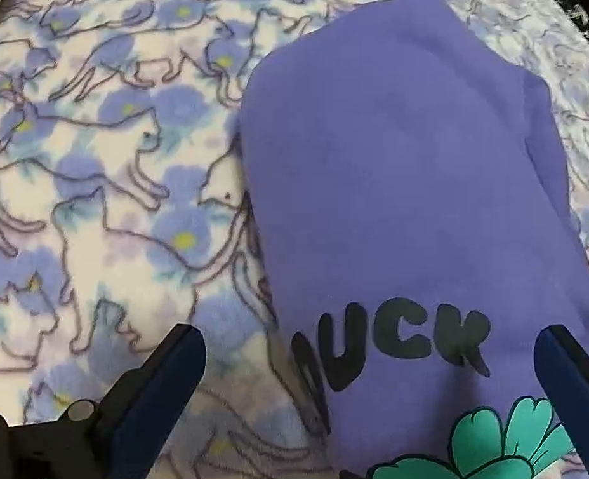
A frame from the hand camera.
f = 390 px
1. Need depth of the point at [309, 192] from the camera. Answer in centimeters. No need to be exact. Tell me briefly.
About 18cm from the camera.
2. Find the distance between the point at [400, 135] and the camera. Answer in centimeters. No need to be exact. Tell me briefly.
About 17cm.
3. Out of the point at [443, 131] and the point at [430, 392], which one is the farther away? Answer in a sentence.
The point at [443, 131] is farther.
4. How far do you reckon the point at [443, 131] is from the point at [298, 415] in centimeters? No need to be exact. Tell me briefly.
Estimated: 17cm.
5. Do you think the point at [298, 415] or the point at [518, 298] is closer to the camera? Answer in a sentence.
The point at [518, 298] is closer.
6. Depth of the point at [435, 162] from the viewer in centimeters? No need to be exact. Answer in a sentence.
It's about 17cm away.
